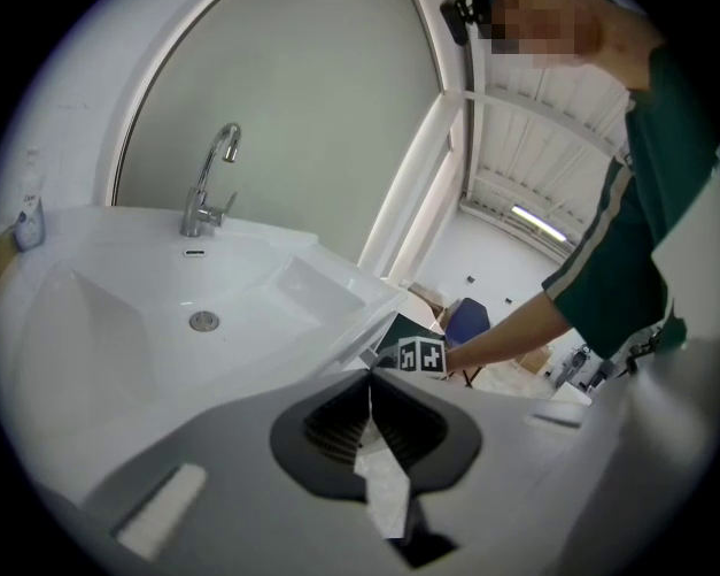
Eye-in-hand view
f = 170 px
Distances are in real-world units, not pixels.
Input: Say how far the spot at (489, 291) is from the spot at (434, 191). Reply in plain English.
Output: About 286.3 centimeters apart.
Input: From this vantage point, how far off is the spot at (412, 328)? Reply in plain English.
Output: The spot at (412, 328) sits about 76.0 centimeters away.
Input: Depth to the spot at (479, 219), please. Reply in plain English.
Output: I'd say 326.6 centimeters.
Input: closer to camera: the spot at (311, 199) or the spot at (516, 317)? Reply in plain English.
Output: The spot at (516, 317) is in front.
Input: What is the depth value of the spot at (211, 377)? Reply in plain English.
Output: That's 22.5 centimeters.
Input: camera to the spot at (489, 291) longer than camera to the spot at (434, 191)? (yes/no)
Output: yes
Input: I need the actual distance from the spot at (479, 219) to the spot at (412, 328), not the on-screen one. Reply in plain English.
Output: roughly 390.4 centimeters
Input: Calculate the distance from the spot at (311, 199) to the spot at (516, 317). Reply in plain English.
Output: It's about 88.3 centimeters.
